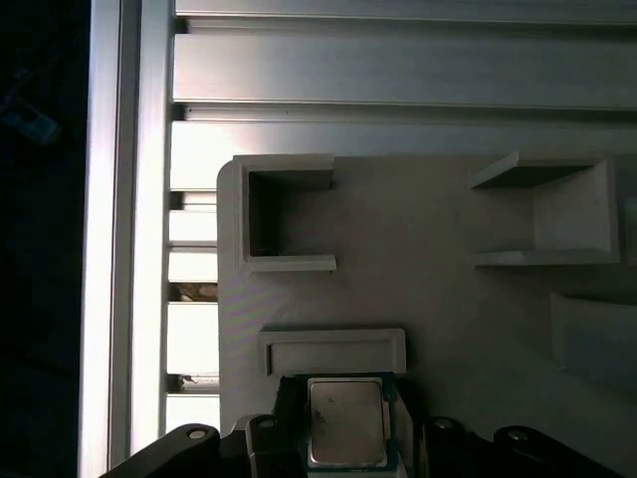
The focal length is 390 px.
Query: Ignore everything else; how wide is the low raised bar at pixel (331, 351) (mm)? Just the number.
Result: 17
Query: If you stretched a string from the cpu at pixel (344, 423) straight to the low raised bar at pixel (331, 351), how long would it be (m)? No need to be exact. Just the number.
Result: 0.03
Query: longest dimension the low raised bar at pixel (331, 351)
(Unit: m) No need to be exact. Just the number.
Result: 0.06
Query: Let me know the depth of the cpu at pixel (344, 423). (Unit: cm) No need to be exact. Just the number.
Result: 15
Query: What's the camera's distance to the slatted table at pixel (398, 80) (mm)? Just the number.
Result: 177
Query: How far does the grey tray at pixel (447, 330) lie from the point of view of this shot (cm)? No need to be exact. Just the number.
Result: 17
